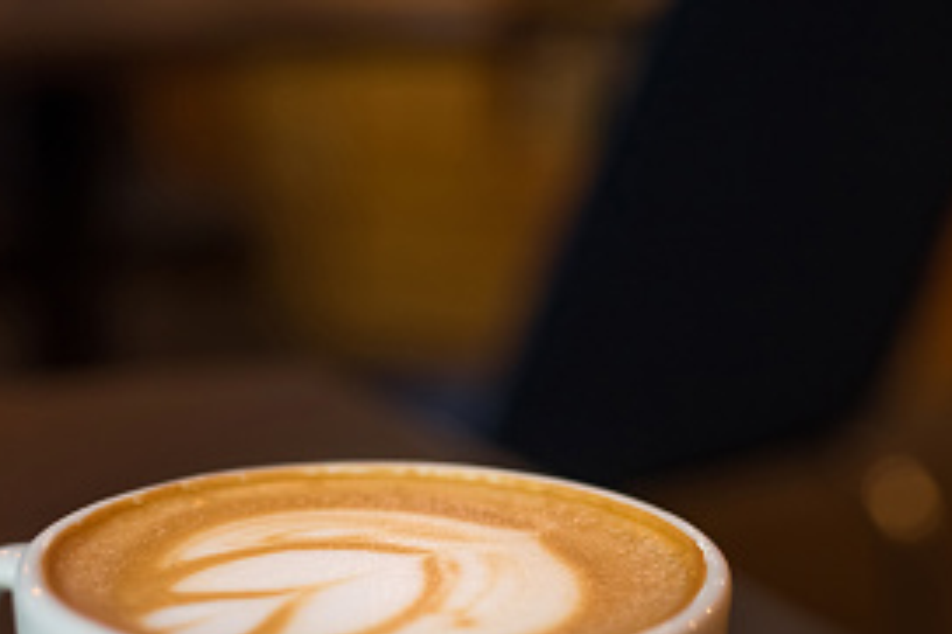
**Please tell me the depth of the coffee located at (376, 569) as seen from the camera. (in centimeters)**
38

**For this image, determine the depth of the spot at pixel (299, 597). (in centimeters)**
36

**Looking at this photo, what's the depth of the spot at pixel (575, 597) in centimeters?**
37

